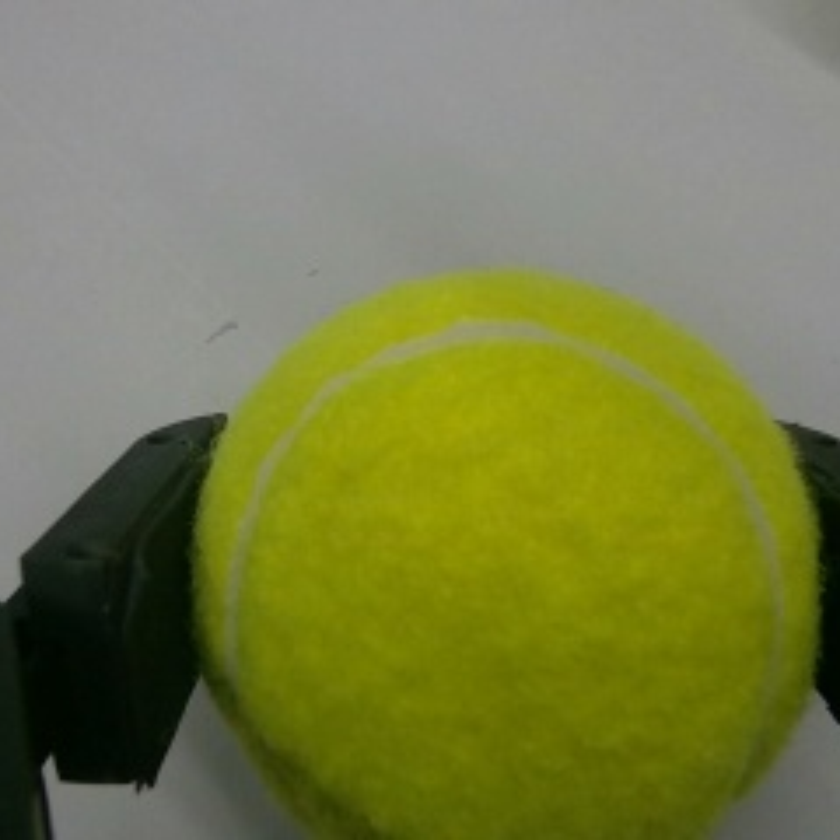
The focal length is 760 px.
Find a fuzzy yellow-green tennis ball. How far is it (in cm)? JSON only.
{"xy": [505, 575], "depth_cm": 5.9}
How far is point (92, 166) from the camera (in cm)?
14.6
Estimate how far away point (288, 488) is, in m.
0.064
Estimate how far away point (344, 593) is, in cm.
6.2
